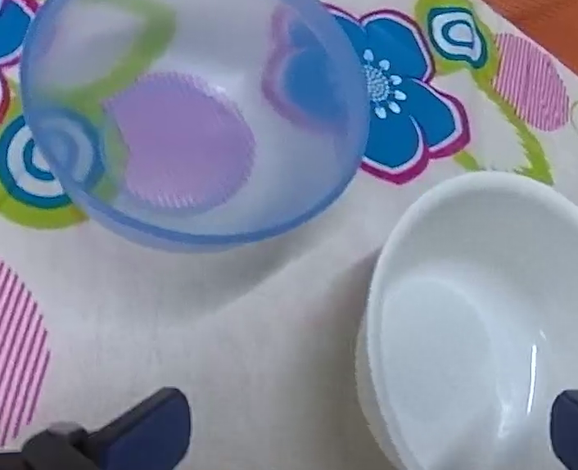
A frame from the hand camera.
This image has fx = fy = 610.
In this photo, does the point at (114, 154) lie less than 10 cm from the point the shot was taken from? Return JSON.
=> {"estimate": false}
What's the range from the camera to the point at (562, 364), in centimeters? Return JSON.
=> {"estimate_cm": 20.0}
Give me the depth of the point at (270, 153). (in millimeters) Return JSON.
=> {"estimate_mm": 207}
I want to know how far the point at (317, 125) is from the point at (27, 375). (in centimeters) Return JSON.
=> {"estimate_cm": 11.4}
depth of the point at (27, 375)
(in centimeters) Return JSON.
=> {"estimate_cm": 15.6}
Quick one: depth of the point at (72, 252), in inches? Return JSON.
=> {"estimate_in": 6.8}
